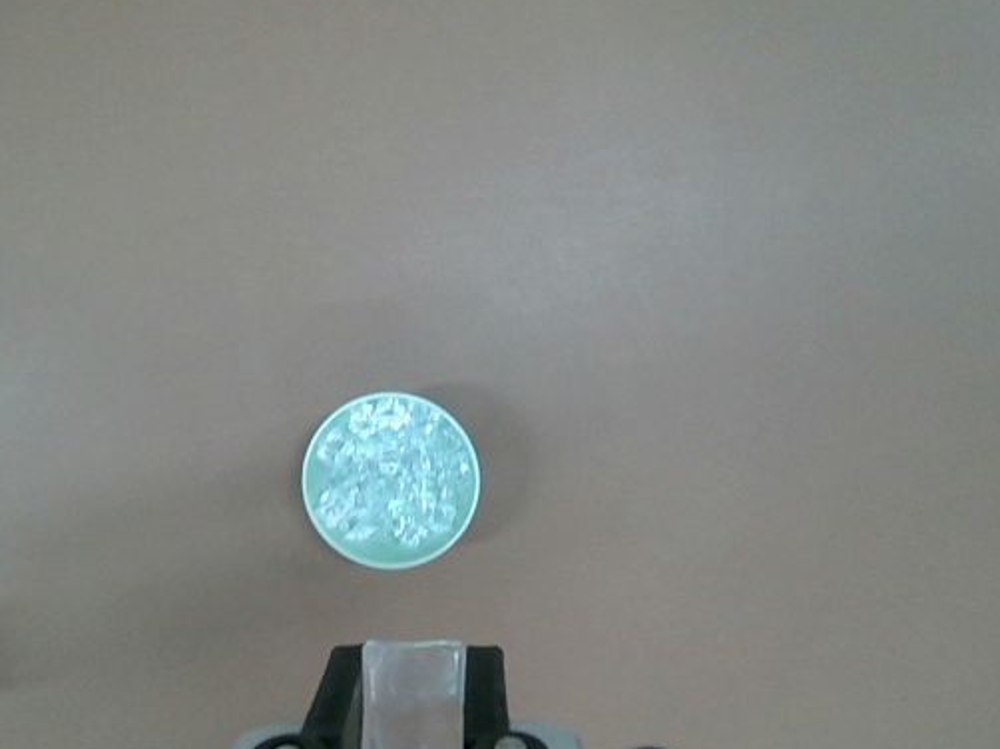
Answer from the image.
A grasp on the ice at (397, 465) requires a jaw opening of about 0.114 m.
